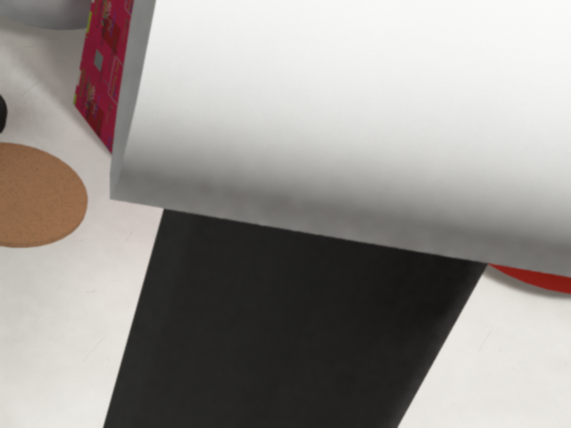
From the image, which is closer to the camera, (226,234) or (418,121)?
(418,121)

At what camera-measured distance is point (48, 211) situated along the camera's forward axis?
110.0 cm

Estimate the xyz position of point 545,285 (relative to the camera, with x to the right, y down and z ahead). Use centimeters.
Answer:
(16.1, 4.4, 113.4)

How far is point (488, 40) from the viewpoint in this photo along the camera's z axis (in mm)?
353

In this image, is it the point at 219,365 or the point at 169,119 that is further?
the point at 219,365

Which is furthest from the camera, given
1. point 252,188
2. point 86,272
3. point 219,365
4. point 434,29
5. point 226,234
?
point 86,272

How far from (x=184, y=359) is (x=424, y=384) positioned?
596 millimetres

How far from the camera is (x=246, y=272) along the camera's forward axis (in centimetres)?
43.3

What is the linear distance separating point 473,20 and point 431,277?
0.09 meters

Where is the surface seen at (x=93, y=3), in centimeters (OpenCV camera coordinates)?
(-12.0, -13.2, 114.1)

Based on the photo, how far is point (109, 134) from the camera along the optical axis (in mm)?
1158

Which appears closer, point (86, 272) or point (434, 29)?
point (434, 29)

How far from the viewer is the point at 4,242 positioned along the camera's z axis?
1071 mm

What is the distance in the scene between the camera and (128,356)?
0.52 metres

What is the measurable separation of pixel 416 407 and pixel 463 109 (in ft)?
2.30

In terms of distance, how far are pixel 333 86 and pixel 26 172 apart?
2.582ft

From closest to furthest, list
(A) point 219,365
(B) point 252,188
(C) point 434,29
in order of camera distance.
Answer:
(C) point 434,29 < (B) point 252,188 < (A) point 219,365

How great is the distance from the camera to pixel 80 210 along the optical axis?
1107 mm

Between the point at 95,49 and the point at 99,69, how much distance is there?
0.042ft

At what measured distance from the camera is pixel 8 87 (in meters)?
1.19

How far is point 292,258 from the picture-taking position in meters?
0.42

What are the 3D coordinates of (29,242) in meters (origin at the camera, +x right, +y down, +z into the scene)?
(-0.150, 0.017, 1.076)

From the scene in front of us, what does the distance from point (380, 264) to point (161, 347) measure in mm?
92
